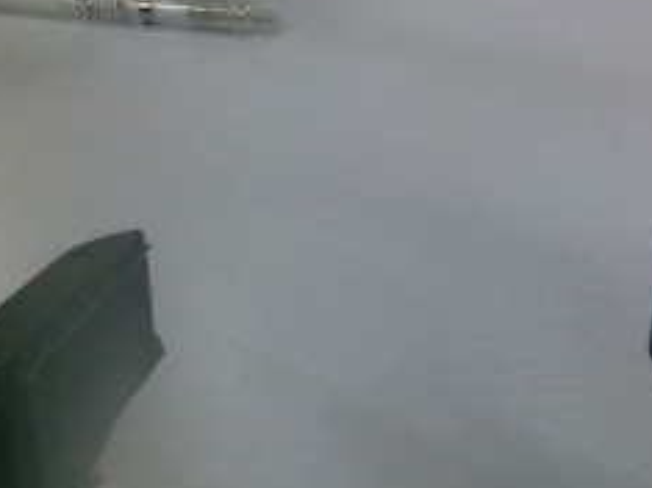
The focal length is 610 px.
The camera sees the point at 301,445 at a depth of 13.3 cm.
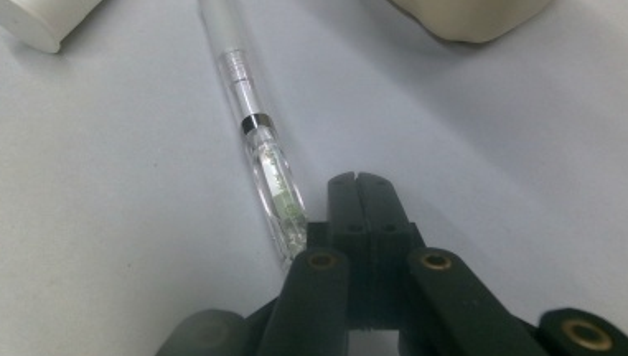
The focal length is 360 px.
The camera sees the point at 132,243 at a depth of 11.0 cm.
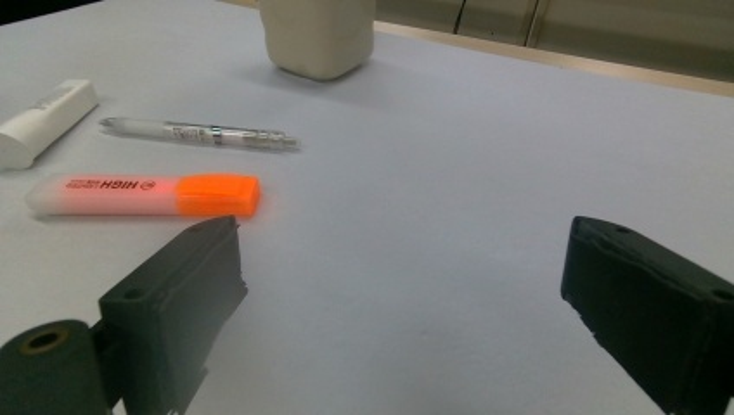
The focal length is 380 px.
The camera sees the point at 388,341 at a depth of 15.4 cm.
